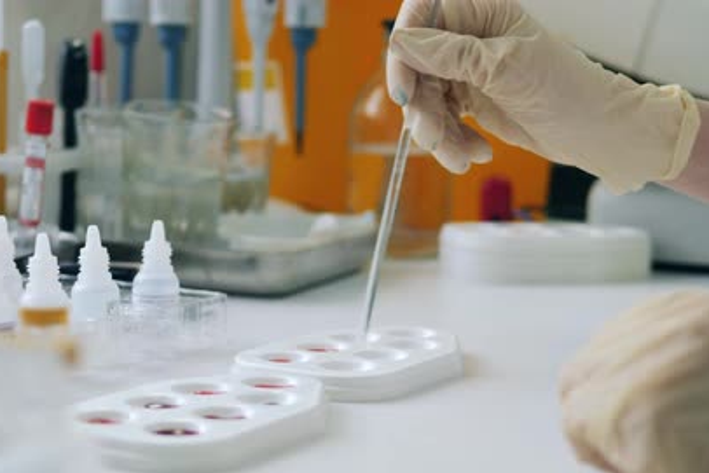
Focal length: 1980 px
1. how wide would u say the dropper bottle with yellow liquid seen at 44,294 is
0.02 meters
2. The glass beaker seen at 173,168: how wide?
a: 0.04 meters
b: 0.07 meters
b
3. 0.2 meters: is the clear glass container seen at 379,164 wider than that?
a: No
b: Yes
a
